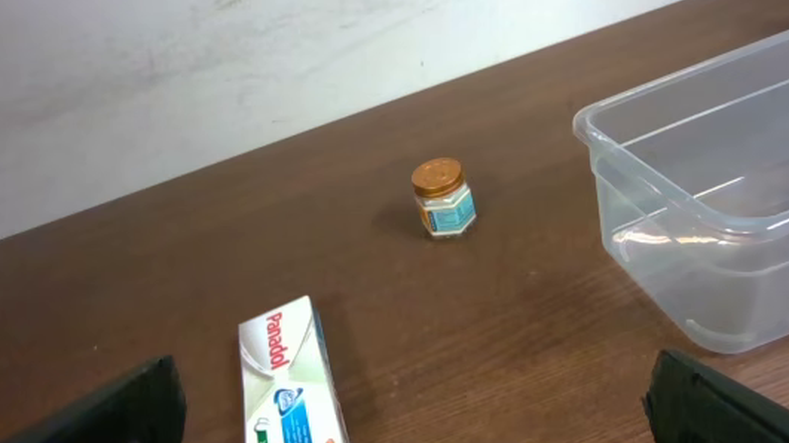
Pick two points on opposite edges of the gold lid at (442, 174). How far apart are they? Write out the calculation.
True span ≈ 3.9 cm
Edges: (413, 188), (461, 167)
Span in the image = sqrt((461 - 413)^2 + (188 - 167)^2) = 52 px
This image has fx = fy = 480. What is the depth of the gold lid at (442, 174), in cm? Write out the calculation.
Depth = focal length * true span / span in the image = 480 * 3.9 / 52 = 36.0 cm
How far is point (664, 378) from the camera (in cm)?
9.0
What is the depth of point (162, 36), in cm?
52.7
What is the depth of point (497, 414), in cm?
25.6
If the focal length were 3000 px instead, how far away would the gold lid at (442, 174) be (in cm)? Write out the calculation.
Depth = focal length * true span / span in the image = 3000 * 3.9 / 52 = 225.0 cm
